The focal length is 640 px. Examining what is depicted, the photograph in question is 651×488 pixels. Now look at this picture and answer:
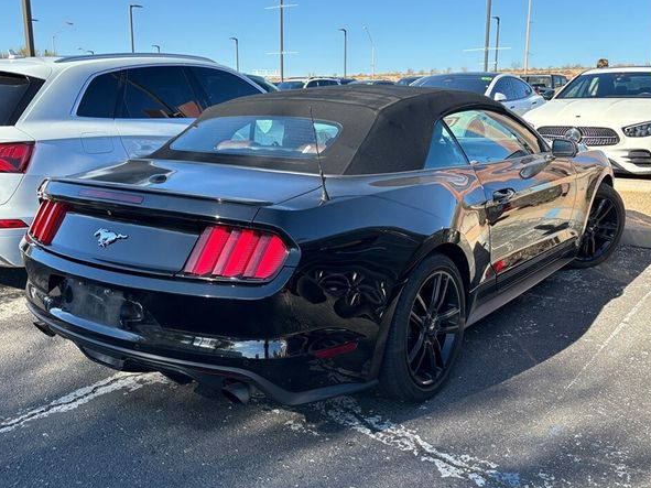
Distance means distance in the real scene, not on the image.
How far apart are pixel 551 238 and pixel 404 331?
1.90 meters

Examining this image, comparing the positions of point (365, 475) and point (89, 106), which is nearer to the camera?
point (365, 475)

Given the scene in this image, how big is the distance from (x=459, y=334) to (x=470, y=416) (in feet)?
1.55

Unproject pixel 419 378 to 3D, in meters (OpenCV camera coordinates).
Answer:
(0.45, 0.65, 3.10)

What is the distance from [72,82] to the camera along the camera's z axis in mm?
4727

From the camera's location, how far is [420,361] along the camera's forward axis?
314 cm

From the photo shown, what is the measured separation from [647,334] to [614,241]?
159 centimetres

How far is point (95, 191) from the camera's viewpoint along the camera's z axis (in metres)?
2.77

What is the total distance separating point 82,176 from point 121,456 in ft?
4.22

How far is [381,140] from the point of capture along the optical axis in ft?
10.4

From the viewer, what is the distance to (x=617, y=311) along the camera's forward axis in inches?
174

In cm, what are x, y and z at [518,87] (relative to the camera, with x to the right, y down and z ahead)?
(357, -290, 1189)

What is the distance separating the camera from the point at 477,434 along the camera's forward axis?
2871 mm

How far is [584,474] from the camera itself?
8.43 feet

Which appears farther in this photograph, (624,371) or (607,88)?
(607,88)

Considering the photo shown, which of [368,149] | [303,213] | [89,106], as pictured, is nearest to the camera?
[303,213]

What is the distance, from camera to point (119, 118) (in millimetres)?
4989

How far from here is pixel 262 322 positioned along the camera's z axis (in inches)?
94.8

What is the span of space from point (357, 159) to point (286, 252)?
2.69 ft

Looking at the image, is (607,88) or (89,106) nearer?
(89,106)

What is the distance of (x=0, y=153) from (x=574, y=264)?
442 cm

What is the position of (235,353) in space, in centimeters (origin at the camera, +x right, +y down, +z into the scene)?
(-34, 41, 243)

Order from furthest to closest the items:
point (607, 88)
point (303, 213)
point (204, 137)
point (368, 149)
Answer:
point (607, 88) → point (204, 137) → point (368, 149) → point (303, 213)
